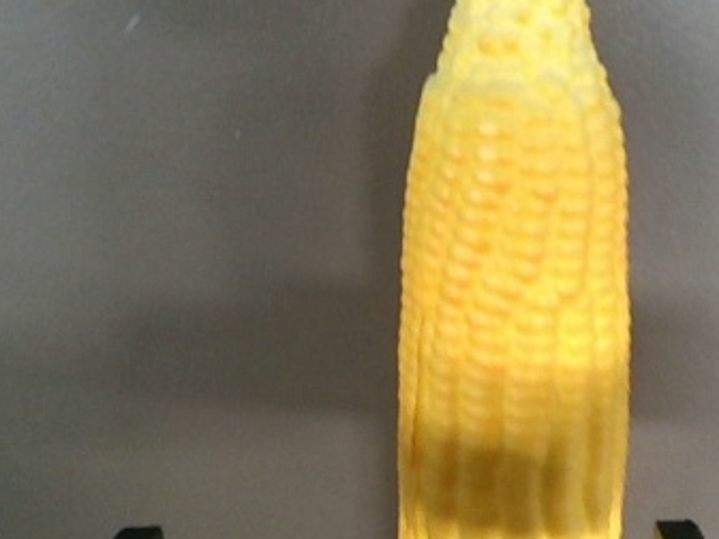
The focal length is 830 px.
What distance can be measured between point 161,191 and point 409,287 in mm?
71

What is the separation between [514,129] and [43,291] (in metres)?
0.134

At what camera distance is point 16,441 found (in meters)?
0.238

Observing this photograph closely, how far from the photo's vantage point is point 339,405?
0.706 feet

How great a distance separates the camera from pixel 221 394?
0.220m

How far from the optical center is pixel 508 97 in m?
0.137

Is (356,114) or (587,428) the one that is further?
(356,114)

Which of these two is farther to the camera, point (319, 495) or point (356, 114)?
point (319, 495)

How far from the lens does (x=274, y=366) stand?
214 millimetres

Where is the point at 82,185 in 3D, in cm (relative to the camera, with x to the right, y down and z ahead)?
(-6.4, -2.0, 20.2)

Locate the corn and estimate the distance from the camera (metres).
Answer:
[518,356], 0.149 metres

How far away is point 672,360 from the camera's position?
19.3 centimetres

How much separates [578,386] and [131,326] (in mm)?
117

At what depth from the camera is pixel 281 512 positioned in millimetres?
233

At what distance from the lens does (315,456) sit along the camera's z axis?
22.3 cm

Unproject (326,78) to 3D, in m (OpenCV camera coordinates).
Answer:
(-0.007, -0.042, 0.180)

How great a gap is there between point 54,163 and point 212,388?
67mm

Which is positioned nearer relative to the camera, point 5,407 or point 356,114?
point 356,114
